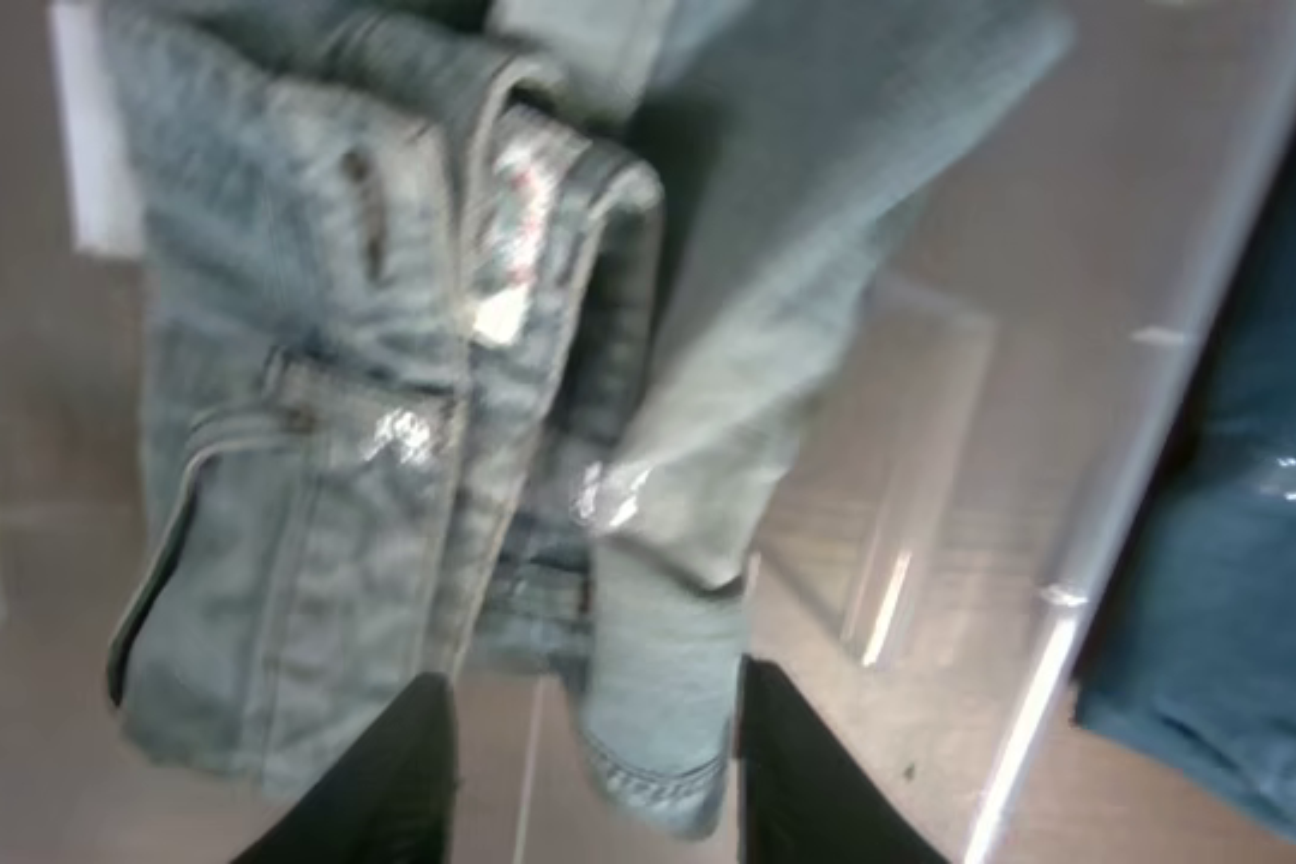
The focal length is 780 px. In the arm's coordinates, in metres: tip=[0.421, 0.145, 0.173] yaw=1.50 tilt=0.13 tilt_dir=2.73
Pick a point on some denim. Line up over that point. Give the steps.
Denim: at (1210, 670)
Going straight down, the gripper lands at: (545, 436)
Offset right in the picture ≈ 0.240 m
Offset up in the picture ≈ -0.103 m
Picture right, in the arm's axes = (cos(yaw), sin(yaw)) = (cos(1.50), sin(1.50)) = (0.071, 0.997)
Picture up, in the arm's axes = (-sin(yaw), cos(yaw)) = (-0.997, 0.071)
Move = offset right × picture right + offset up × picture up = 0.240 × (0.071, 0.997) + (-0.103) × (-0.997, 0.071) = (0.120, 0.232) m
Goal = tip + move = (0.421, 0.145) + (0.120, 0.232) = (0.541, 0.377) m
Distance to move = √(0.120² + 0.232²) = 0.261 m
Already lined up (within 0.02 m)? 0.261 ≥ 0.02, so no
